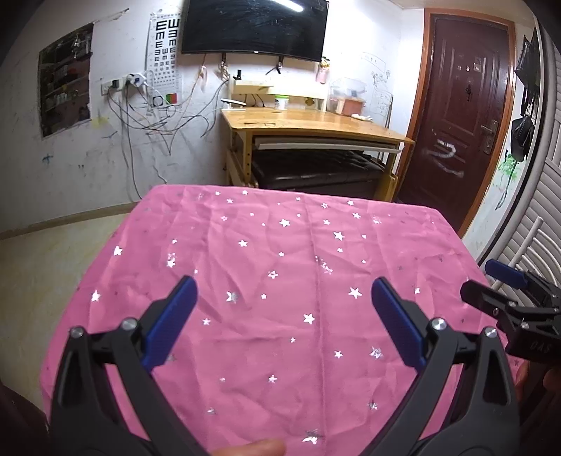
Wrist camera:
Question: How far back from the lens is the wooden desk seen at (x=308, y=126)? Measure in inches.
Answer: 37 inches

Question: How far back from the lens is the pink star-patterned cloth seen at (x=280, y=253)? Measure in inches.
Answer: 10 inches

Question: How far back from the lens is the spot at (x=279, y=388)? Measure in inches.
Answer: 5 inches

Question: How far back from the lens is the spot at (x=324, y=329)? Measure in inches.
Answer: 7 inches

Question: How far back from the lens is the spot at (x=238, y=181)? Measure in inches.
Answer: 43 inches

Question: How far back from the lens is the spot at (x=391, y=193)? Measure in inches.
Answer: 55 inches

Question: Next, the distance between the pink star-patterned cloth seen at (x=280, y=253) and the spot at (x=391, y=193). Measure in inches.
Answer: 55 inches

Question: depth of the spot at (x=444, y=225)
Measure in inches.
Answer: 14 inches

